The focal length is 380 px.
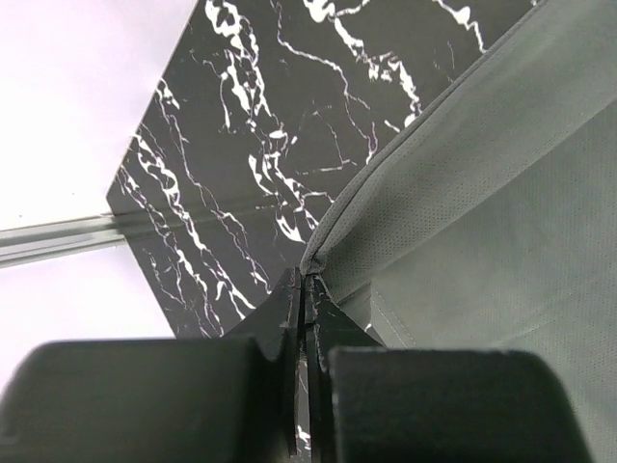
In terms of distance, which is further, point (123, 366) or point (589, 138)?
point (589, 138)

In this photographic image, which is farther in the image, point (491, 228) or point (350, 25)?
point (350, 25)

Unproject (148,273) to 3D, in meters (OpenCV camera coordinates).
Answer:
(-0.181, 0.043, 0.420)

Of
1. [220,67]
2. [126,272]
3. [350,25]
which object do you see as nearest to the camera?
[350,25]

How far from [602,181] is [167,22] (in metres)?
0.321

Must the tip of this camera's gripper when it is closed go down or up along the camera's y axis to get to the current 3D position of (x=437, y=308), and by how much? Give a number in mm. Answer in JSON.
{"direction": "down", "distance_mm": 26}

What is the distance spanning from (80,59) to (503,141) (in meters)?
0.307

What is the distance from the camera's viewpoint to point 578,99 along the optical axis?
163mm

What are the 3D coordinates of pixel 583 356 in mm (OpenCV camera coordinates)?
(142, 63, 192)

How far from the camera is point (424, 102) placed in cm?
20.6

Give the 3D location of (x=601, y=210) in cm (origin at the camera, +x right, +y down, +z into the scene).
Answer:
(13.4, -1.1, 17.2)

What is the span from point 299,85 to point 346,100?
0.040m

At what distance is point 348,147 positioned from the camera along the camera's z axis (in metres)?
0.239

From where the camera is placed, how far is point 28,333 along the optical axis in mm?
372

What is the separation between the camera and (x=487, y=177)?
185mm

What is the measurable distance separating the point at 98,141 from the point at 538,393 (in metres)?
0.424

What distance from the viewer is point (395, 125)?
0.218 m

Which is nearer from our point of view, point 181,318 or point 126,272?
point 181,318

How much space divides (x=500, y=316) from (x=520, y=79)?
126mm

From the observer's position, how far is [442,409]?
0.031 m

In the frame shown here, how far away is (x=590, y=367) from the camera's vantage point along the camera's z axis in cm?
19.1

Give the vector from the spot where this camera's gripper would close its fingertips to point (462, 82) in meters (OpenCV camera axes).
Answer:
(0.071, -0.088, 0.019)

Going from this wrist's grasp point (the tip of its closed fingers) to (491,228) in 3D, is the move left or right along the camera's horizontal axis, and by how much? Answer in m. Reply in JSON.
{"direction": "right", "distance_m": 0.099}

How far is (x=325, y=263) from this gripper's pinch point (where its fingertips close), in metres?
0.011

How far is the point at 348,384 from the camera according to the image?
0.032 meters

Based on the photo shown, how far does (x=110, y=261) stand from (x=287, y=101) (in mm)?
332

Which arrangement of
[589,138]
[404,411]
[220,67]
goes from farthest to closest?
1. [220,67]
2. [589,138]
3. [404,411]
